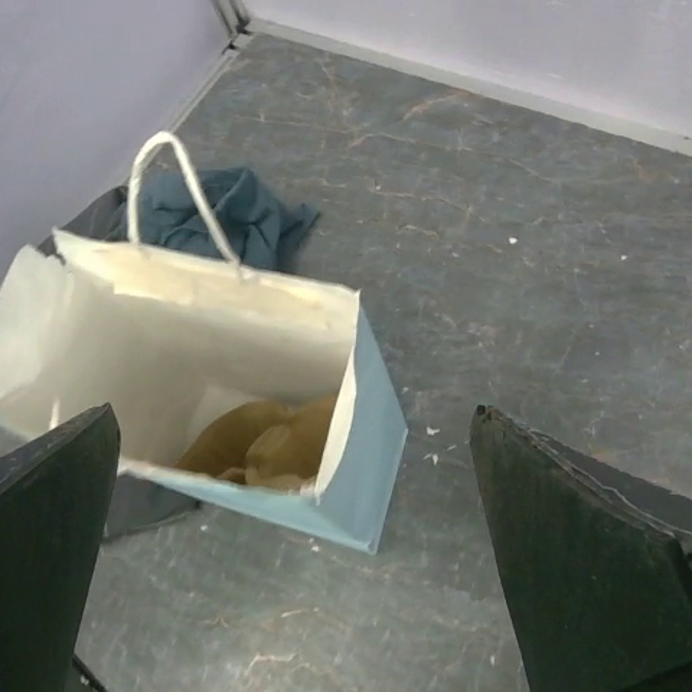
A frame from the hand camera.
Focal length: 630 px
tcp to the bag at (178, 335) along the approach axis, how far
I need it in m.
Around 0.224m forward.
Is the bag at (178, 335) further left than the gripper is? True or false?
True.
